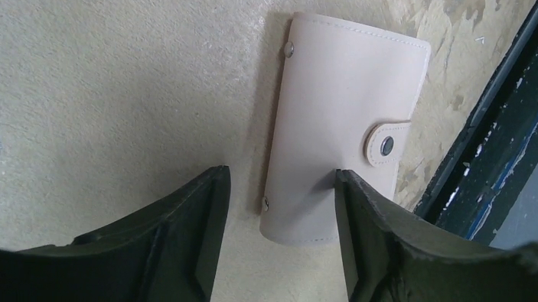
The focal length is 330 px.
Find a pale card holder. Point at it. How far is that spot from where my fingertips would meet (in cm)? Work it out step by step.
Where the fingertips would meet: at (281, 174), depth ≈ 14.8 cm
Pale card holder: at (355, 64), depth ≈ 14.0 cm
Forward = object depth - fingertip depth = 14.0 - 14.8 = -0.8 cm
Right of the fingertips ≈ 3.2 cm
Down from the fingertips ≈ -4.8 cm
Straight-line distance = √(forward² + right² + down²) = √((-0.8)² + 3.2² + (-4.8)²) = 5.8 cm
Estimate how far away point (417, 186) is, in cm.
24.7
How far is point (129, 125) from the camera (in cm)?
12.5
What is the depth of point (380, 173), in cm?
16.7
